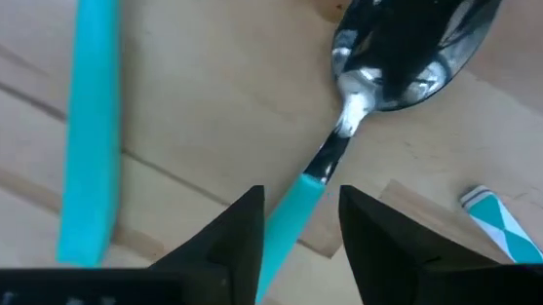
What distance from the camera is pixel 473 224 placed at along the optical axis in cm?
11.8

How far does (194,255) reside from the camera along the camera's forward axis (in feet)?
0.20

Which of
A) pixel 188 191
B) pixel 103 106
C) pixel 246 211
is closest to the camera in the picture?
pixel 246 211

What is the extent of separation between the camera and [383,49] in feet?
0.29

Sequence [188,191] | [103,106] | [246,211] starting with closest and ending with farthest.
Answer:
[246,211] → [103,106] → [188,191]

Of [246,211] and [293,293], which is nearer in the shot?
[246,211]

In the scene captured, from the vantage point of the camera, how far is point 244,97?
0.361 ft

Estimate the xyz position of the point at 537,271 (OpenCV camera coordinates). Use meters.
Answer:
(0.032, 0.014, 0.037)

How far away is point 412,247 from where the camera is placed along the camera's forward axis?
0.07 meters

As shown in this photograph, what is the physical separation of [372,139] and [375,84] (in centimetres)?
2.3

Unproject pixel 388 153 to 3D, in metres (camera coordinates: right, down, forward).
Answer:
(0.041, 0.000, 0.111)

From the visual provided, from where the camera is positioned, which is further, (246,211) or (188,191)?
(188,191)

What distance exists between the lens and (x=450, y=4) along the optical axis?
81 mm

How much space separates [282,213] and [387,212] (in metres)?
0.04

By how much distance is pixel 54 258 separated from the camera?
0.15m

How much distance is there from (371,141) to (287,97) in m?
0.03

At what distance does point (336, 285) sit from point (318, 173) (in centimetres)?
5.7

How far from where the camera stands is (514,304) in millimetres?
40

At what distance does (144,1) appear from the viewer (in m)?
0.10

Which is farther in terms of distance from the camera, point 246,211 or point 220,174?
point 220,174

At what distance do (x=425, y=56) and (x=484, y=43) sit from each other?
0.081 feet

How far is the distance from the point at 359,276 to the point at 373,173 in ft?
0.13

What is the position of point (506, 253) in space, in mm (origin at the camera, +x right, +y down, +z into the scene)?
(84, 36, 111)
